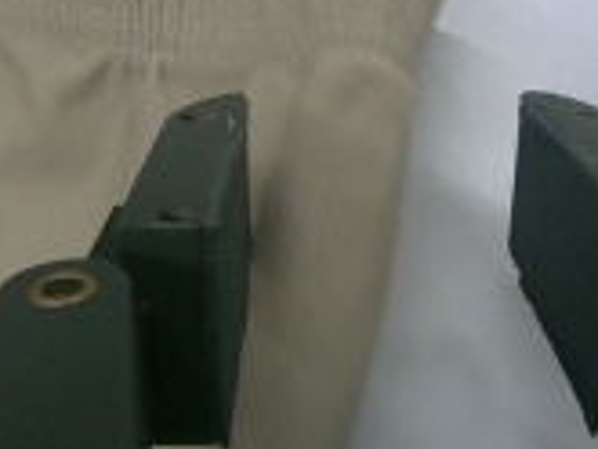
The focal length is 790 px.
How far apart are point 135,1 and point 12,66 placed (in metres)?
0.028

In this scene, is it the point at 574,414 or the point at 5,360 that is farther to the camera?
the point at 574,414

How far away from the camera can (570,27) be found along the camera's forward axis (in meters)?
0.132

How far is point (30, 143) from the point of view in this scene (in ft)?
0.481

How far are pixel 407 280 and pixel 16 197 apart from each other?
2.80 inches

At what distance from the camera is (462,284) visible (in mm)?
118

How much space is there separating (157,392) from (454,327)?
0.164 feet

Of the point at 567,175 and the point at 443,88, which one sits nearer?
the point at 567,175

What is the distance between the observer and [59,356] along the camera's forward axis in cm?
6.6

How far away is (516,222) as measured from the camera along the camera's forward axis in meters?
0.116

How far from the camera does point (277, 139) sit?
5.20 inches

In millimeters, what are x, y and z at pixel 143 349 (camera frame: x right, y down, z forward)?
(-15, 12, 75)

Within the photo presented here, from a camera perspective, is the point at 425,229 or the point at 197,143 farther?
the point at 425,229

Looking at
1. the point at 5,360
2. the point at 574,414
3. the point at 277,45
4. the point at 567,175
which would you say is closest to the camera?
the point at 5,360

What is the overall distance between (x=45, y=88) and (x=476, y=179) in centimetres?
8.4

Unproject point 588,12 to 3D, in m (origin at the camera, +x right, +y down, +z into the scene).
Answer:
(0.050, -0.037, 0.133)

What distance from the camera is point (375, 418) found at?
0.114 meters

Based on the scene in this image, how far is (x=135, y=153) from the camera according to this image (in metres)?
0.139

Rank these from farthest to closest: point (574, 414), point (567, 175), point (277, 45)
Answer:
point (277, 45)
point (574, 414)
point (567, 175)

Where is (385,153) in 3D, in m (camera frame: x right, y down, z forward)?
(0.013, -0.011, 0.119)

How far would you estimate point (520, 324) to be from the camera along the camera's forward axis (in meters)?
0.114

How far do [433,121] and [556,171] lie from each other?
3.4cm

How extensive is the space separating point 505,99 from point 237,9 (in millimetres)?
53
